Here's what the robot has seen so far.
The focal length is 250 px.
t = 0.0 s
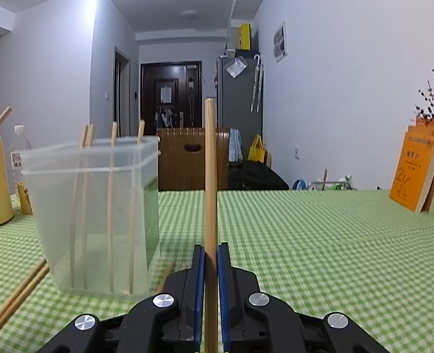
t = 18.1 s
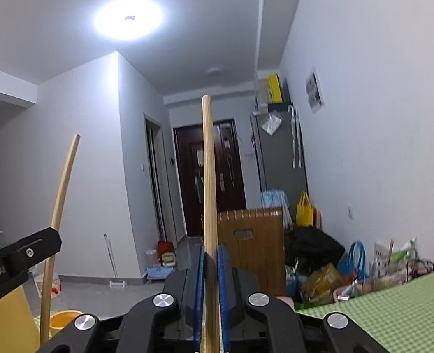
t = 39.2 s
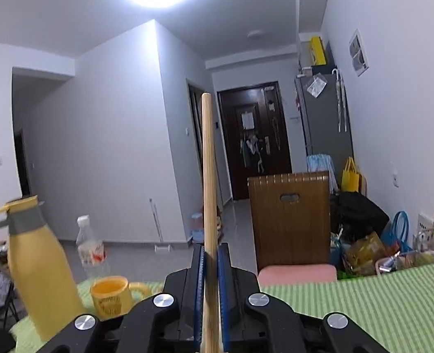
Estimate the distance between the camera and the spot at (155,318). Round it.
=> 0.07 m
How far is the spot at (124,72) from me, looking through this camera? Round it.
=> 2.73 m
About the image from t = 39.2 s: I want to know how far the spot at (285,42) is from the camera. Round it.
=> 3.78 m
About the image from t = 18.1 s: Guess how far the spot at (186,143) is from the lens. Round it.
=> 4.80 m
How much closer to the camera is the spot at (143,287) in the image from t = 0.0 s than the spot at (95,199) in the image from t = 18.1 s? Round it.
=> 2.36 m
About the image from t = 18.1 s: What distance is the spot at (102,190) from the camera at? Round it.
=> 2.61 m
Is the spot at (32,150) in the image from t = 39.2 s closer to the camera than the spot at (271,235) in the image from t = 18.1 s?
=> No
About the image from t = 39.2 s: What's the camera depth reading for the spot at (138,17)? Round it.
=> 2.43 m
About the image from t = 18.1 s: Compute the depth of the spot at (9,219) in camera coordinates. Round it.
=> 2.78 m
